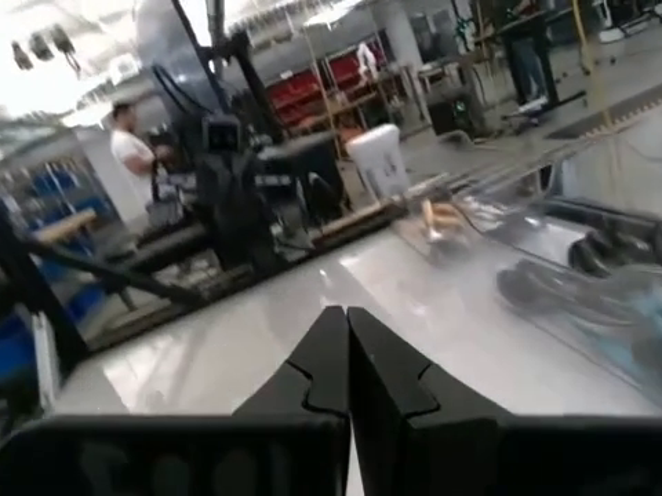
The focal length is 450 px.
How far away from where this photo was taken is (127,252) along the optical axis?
3.666ft

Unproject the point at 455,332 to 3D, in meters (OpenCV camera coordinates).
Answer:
(0.116, 0.080, 0.427)

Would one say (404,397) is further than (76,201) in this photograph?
No

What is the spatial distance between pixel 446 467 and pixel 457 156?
448.1 centimetres

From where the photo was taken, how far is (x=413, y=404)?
0.205 ft

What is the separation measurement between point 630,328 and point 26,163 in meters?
4.822

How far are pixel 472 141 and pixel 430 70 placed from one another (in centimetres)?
93.2

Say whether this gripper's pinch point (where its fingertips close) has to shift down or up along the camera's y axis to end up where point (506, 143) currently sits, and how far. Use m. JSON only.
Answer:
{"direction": "up", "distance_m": 0.944}

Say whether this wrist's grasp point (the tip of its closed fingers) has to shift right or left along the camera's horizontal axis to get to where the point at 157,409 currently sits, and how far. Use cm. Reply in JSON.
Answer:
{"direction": "left", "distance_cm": 20.1}

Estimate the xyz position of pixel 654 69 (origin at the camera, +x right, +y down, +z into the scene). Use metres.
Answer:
(3.028, -1.678, 4.371)

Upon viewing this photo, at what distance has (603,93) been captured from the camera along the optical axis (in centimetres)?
435.3

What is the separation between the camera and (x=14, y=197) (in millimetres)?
4000

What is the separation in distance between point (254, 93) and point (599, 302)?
53.90 inches

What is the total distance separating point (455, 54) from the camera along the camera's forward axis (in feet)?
15.679

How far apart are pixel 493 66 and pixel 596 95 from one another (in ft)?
3.307

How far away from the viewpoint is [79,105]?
3.953 m

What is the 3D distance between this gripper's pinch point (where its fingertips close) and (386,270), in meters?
0.509

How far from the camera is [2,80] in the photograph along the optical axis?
146.97 inches

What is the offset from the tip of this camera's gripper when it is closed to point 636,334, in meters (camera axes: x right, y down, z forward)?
(0.222, 0.045, 0.233)

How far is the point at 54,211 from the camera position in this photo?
13.534 ft

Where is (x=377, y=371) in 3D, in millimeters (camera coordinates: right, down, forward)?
(7, 20, 73)

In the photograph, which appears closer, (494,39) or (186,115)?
(186,115)

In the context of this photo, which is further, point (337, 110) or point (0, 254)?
point (337, 110)

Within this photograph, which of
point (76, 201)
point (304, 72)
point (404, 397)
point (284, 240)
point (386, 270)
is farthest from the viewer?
point (304, 72)

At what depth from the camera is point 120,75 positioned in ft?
13.004

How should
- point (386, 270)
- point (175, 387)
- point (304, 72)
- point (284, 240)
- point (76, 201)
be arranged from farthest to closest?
1. point (304, 72)
2. point (76, 201)
3. point (284, 240)
4. point (386, 270)
5. point (175, 387)

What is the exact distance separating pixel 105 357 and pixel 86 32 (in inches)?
163.75
